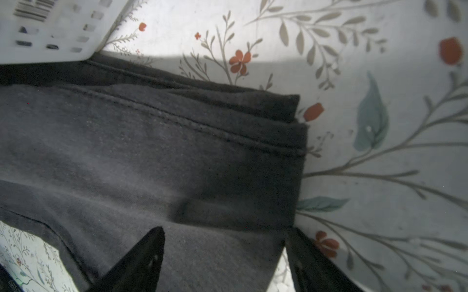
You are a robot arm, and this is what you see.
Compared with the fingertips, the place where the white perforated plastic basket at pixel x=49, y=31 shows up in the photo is higher.
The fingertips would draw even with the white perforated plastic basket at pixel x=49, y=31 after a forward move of 56 mm.
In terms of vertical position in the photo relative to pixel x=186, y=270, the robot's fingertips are further up.
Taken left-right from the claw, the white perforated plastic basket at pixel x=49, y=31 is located 111 mm to the left.
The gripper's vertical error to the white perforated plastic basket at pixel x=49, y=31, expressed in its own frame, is 101 mm up.
